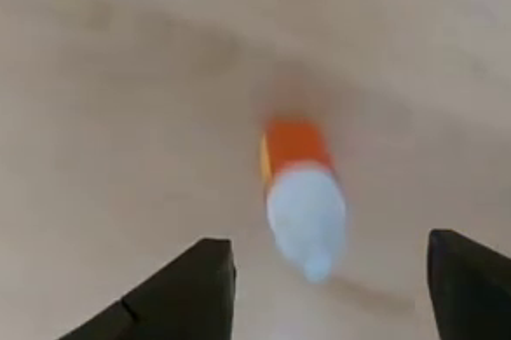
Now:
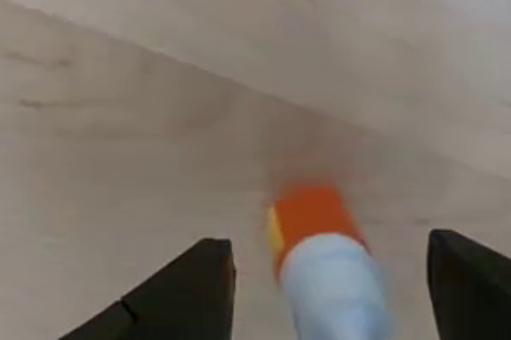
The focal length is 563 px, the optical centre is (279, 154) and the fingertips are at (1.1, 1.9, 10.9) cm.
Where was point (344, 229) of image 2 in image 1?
[316, 159]
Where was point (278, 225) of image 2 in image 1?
[267, 156]
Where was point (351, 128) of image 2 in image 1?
[330, 75]
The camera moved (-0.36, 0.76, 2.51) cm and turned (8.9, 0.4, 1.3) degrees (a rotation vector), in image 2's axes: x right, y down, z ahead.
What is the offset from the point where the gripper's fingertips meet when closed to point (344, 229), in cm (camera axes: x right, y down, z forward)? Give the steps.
Match in image 1: (316, 159)
Lens distortion: small
Corrected for the turn = (316, 159) rotated by (-8.9, -0.4, -1.3) degrees = (314, 246)
Shift in x = 314 - 344 = -30 px
Pixels from centre = 314 - 279 = 35 px
Depth = (focal length * move right - pixels from centre * move ahead) / shift = (563 * (-0.36) - 35 * 2.51) / (-30) = (-202.68 - 87.85) / (-30) = -290.53 / (-30) = 9.7 cm
Right of the camera = (x - centre x) * depth / focal length = (344 - 279) * 9.7 / 563 = 1.1 cm
Down from the camera = (y - centre y) * depth / focal length = (229 - 154) * 9.7 / 563 = 1.3 cm
Offset = (right, down, depth) - fingertips = (1.1, 1.3, 9.7) - (1.1, 1.9, 10.9) = (0.0, -0.6, -1.2) cm
Would the fingertips close on that exact spot? yes
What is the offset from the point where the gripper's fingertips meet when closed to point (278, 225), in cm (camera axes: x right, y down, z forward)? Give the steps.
Match in image 1: (267, 156)
Lens distortion: small
Corrected for the turn = (267, 156) rotated by (-8.9, -0.4, -1.3) degrees = (264, 245)
Shift in y = 245 - 225 = 20 px
Pixels from centre = 245 - 154 = 91 px
Depth = (focal length * move down - pixels from centre * move ahead) / shift = (563 * 0.76 - 91 * 2.51) / 20 = (427.88 - 228.41) / 20 = 199.47 / 20 = 10.0 cm
Right of the camera = (x - centre x) * depth / focal length = (278 - 279) * 10.0 / 563 = 0.0 cm
Down from the camera = (y - centre y) * depth / focal length = (225 - 154) * 10.0 / 563 = 1.3 cm
Offset = (right, down, depth) - fingertips = (0.0, 1.3, 10.0) - (1.1, 1.9, 10.9) = (-1.1, -0.6, -0.9) cm
Would the fingertips close on that exact spot? yes
